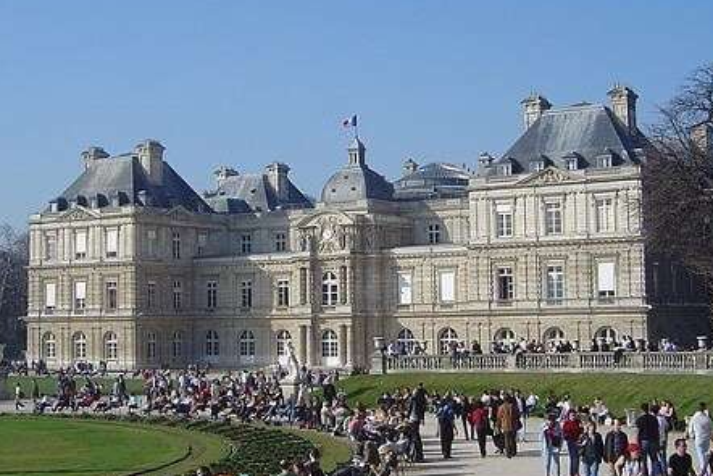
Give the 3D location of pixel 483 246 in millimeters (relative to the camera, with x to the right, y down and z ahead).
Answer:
(6444, 413, 69369)

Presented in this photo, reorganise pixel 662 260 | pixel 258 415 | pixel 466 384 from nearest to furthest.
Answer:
pixel 258 415
pixel 466 384
pixel 662 260

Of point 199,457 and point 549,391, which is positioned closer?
point 199,457

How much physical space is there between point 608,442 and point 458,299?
46.5 metres

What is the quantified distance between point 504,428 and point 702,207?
20304 millimetres

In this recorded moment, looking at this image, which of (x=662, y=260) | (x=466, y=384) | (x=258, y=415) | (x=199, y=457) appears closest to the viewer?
(x=199, y=457)

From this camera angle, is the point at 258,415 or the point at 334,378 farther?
the point at 334,378

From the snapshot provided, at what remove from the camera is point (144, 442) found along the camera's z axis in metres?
36.2

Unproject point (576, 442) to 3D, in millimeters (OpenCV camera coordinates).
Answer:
(4188, 3897, 25893)

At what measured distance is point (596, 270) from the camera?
65.7 meters

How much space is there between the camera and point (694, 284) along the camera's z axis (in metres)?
68.4

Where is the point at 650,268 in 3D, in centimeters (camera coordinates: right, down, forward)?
(1408, 147, 6523)

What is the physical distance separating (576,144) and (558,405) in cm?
3309

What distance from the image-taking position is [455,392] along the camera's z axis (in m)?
48.7

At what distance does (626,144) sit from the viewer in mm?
66865

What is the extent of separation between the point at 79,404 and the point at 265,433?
15993 mm

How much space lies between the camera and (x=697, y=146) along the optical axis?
164 feet

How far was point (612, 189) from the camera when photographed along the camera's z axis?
215 ft

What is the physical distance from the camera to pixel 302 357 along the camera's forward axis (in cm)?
7877

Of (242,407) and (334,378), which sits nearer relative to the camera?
(242,407)

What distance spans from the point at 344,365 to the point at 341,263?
576 centimetres

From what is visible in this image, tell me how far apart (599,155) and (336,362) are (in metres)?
20.2

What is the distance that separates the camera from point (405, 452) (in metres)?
30.0
